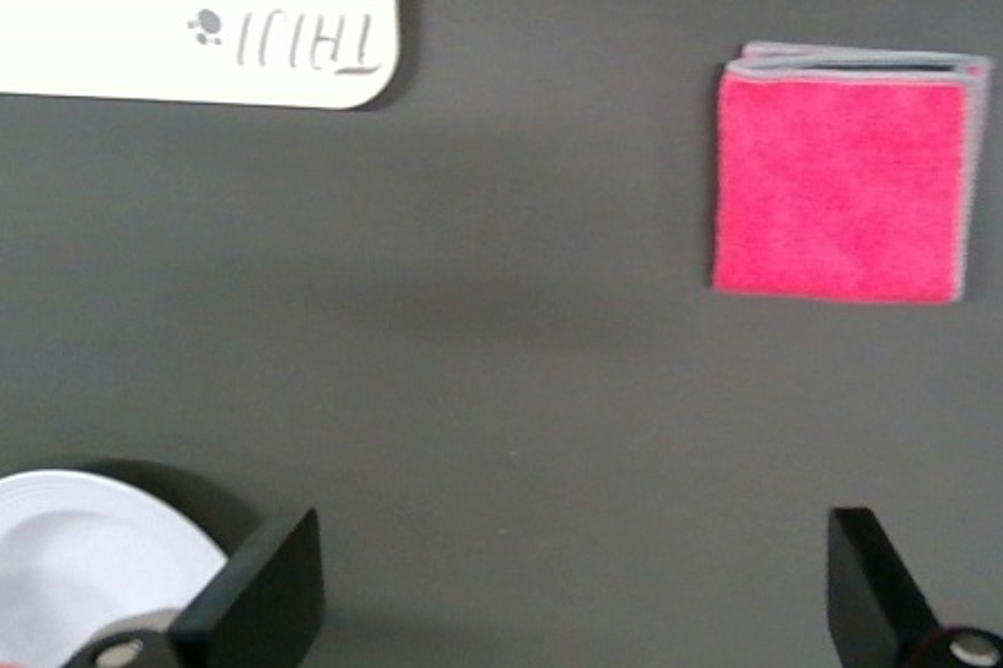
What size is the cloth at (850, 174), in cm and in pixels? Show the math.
Physical size ≈ 12.2 cm
Opposite edges: (717, 166), (975, 182)
Size in pixels = √((975 − 717)² + (182 − 166)²) = 258 px
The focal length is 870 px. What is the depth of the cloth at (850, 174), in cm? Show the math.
Depth = focal length × physical size / size in pixels = 870 × 12.2 / 258 = 41.1 cm
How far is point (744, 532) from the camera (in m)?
0.487
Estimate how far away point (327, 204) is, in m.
0.468
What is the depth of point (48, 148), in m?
0.482
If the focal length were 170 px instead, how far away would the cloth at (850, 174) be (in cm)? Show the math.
Depth = focal length × physical size / size in pixels = 170 × 12.2 / 258 = 8.0 cm
